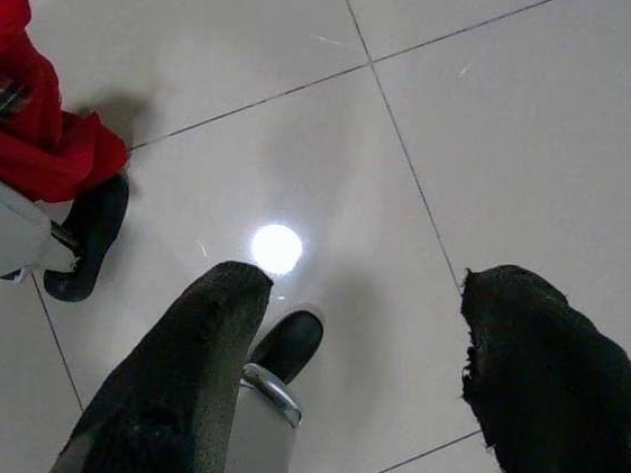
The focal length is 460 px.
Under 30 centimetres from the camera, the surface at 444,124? no
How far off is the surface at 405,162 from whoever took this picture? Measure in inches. The depth is 26.6 inches.
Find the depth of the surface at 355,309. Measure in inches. Around 26.2 inches.
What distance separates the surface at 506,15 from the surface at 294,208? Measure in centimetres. About 44.1 centimetres.
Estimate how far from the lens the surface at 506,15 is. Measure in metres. Around 0.688 metres.
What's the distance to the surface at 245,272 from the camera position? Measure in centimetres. About 9.6 centimetres from the camera.
